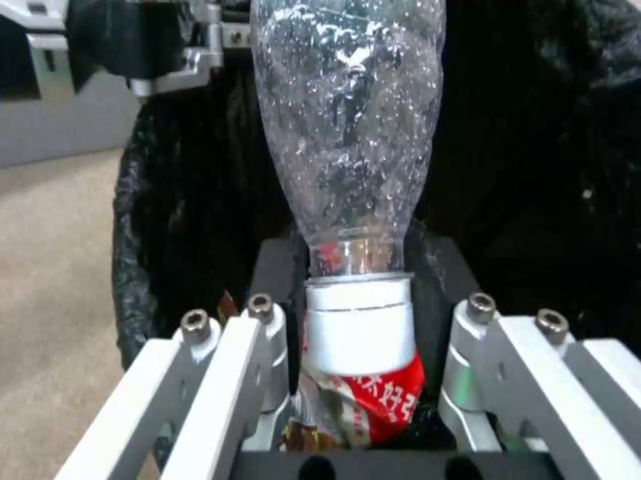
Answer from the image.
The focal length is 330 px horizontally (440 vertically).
depth check: the white cap at 358,326 beyond the surface at 551,22? (yes/no)

no

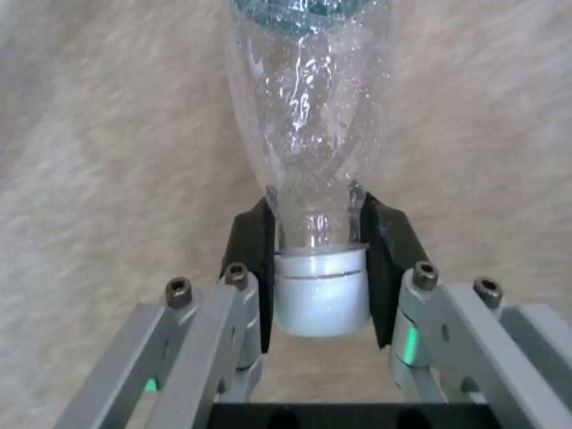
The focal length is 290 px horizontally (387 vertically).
depth check: the white cap at 319,292 beyond the surface at 69,199? (yes/no)

no

